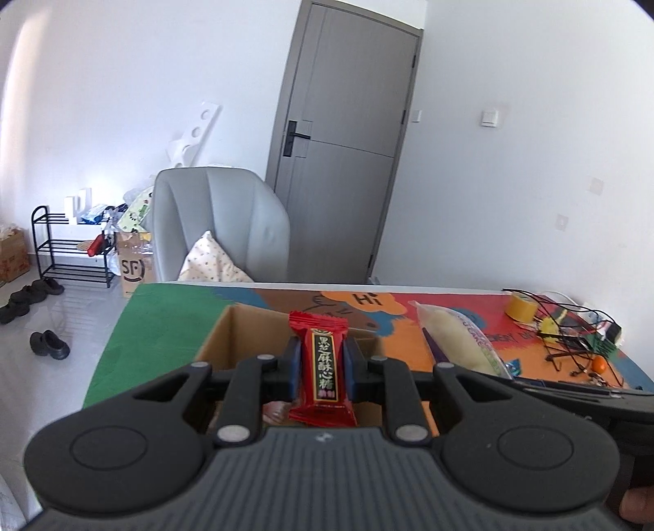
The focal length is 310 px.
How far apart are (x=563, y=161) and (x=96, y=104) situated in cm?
244.2

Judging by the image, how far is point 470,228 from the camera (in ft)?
4.336

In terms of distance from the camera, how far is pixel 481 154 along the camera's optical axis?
1.227 meters

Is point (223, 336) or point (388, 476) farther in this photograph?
point (223, 336)

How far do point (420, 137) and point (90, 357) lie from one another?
222.5cm

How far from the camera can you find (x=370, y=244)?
2232 mm

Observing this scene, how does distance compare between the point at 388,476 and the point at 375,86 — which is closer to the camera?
the point at 388,476

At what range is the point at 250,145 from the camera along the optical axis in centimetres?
171.3

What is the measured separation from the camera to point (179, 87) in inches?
56.16

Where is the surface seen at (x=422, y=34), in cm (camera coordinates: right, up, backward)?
(71.2, 170.3, -159.6)

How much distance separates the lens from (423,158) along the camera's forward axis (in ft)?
5.597

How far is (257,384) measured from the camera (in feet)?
0.274

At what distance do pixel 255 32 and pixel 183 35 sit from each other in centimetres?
44.7

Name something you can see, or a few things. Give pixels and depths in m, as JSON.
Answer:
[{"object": "open cardboard box", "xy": [229, 339], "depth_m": 0.298}, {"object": "yellow tape roll", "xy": [519, 306], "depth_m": 0.608}, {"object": "grey armchair", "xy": [221, 221], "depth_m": 0.893}, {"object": "red candy packet", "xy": [321, 368], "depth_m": 0.133}]

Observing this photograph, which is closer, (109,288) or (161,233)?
(161,233)

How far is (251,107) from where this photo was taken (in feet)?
5.292

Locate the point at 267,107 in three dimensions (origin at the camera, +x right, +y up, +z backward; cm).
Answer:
(-33.6, 100.4, -163.7)

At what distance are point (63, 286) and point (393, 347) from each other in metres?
2.061
